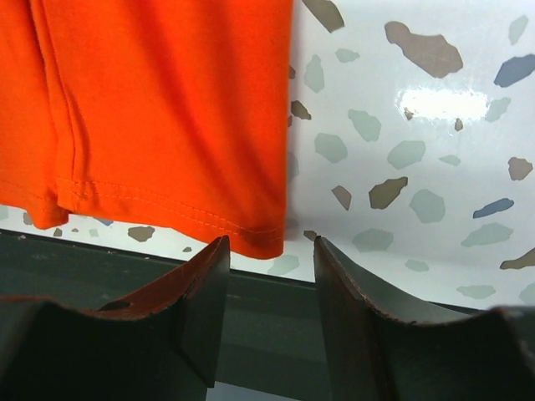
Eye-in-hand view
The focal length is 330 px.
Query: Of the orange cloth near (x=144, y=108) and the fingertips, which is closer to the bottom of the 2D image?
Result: The fingertips are closer to the bottom edge than the orange cloth near (x=144, y=108).
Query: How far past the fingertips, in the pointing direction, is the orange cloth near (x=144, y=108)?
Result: Estimated 4 cm.
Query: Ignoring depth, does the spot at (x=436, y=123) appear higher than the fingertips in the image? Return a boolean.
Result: True.
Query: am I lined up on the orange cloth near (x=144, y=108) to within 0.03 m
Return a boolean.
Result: False
